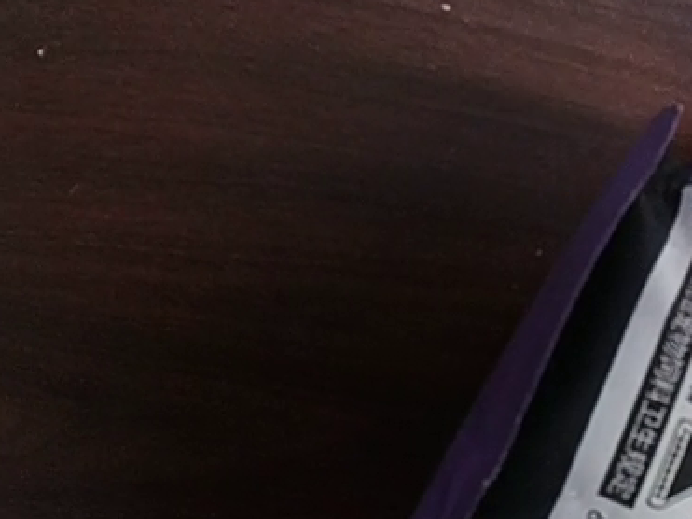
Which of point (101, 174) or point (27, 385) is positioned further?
point (101, 174)

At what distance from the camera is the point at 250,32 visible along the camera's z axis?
183 mm

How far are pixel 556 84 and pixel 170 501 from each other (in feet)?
0.572

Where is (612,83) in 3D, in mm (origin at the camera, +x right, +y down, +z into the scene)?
(94, -66, 208)

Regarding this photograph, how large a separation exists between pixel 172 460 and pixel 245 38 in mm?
120

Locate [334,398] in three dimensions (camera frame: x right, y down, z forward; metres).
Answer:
(-0.003, 0.034, 0.154)

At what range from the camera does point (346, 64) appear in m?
0.186

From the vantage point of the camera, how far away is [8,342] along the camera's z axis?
14.2 cm

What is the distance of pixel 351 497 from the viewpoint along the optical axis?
0.147m

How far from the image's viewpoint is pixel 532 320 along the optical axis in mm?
97

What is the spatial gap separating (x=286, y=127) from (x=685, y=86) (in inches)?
6.23

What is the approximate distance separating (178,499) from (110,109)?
10.5 centimetres

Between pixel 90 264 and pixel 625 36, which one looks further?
pixel 625 36

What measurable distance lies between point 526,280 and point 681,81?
0.393 ft

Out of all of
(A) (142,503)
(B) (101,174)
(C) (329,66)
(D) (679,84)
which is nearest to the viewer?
(A) (142,503)

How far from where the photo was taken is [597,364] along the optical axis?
8.4 cm

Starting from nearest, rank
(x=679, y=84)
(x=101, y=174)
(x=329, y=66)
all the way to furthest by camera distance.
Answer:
1. (x=101, y=174)
2. (x=329, y=66)
3. (x=679, y=84)

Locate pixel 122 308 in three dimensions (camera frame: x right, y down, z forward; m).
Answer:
(-0.056, 0.011, 0.151)

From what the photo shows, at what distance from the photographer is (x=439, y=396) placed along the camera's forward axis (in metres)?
0.160

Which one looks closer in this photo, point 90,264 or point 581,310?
point 581,310

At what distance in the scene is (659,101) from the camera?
0.211m

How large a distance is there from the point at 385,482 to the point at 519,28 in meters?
0.157

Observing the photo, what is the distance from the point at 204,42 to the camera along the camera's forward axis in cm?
17.9
